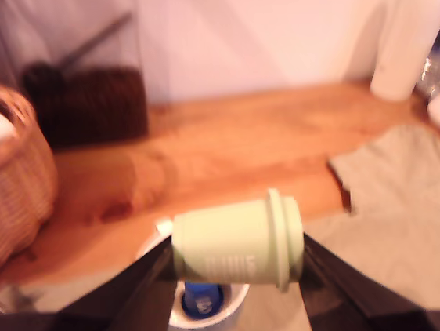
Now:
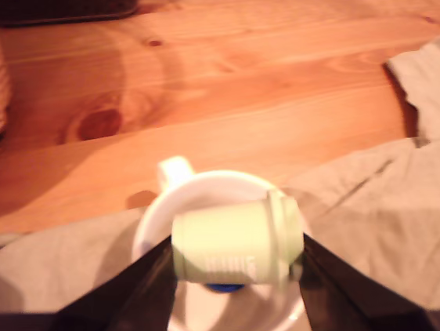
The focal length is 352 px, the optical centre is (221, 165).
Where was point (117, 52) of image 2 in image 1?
[132, 165]
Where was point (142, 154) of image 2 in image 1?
[146, 231]
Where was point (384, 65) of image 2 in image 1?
[326, 164]
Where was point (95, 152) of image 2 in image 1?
[112, 231]
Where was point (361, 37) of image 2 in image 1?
[309, 146]
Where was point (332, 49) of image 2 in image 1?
[288, 155]
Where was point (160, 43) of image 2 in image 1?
[163, 157]
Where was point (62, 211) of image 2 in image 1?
[86, 271]
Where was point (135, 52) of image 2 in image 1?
[145, 164]
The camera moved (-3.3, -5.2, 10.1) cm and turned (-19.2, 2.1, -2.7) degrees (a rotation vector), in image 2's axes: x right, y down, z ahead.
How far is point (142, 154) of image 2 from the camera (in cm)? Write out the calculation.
In image 1: (146, 231)
Lens distortion: small
Without the rotation = (146, 231) rotated by (19.2, -2.1, 2.7) degrees = (132, 108)
Parallax in y = 108 - 154 = -46 px
Pixels from centre = 108 - 165 = -57 px
Depth = (focal length * move down - pixels from centre * move ahead) / parallax = (352 * (-5.2) - (-57) * 10.1) / (-46) = (-1830.4 - (-575.7)) / (-46) = -1254.7 / (-46) = 27.3 cm
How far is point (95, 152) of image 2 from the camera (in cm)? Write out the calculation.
In image 1: (112, 231)
Lens distortion: small
Without the rotation = (112, 231) rotated by (19.2, -2.1, 2.7) degrees = (98, 106)
Parallax in y = 106 - 152 = -46 px
Pixels from centre = 106 - 165 = -59 px
Depth = (focal length * move down - pixels from centre * move ahead) / parallax = (352 * (-5.2) - (-59) * 10.1) / (-46) = (-1830.4 - (-595.9)) / (-46) = -1234.5 / (-46) = 26.8 cm
